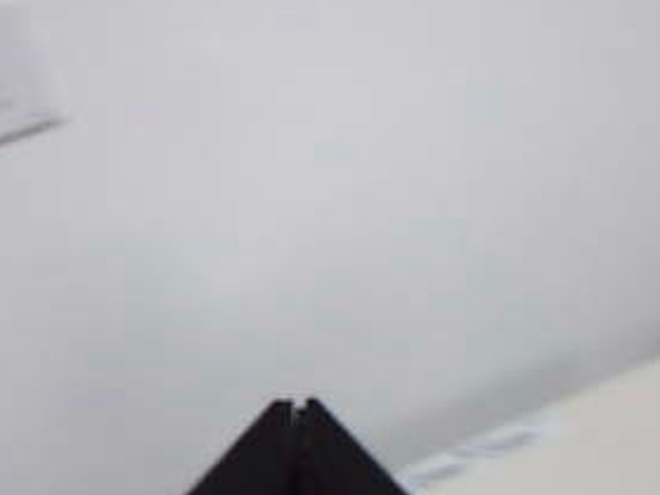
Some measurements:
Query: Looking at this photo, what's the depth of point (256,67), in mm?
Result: 772
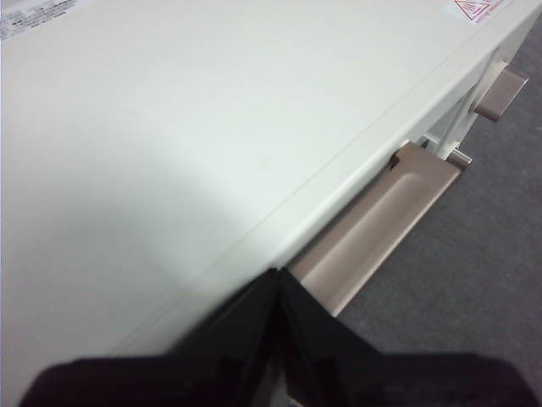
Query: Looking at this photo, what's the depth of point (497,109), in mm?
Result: 253
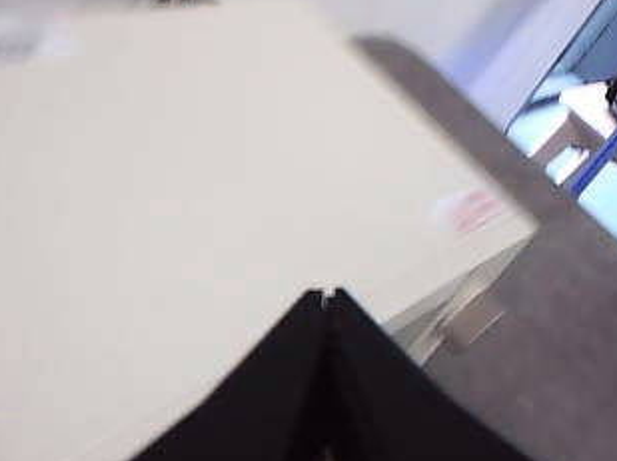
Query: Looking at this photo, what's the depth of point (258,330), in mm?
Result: 329
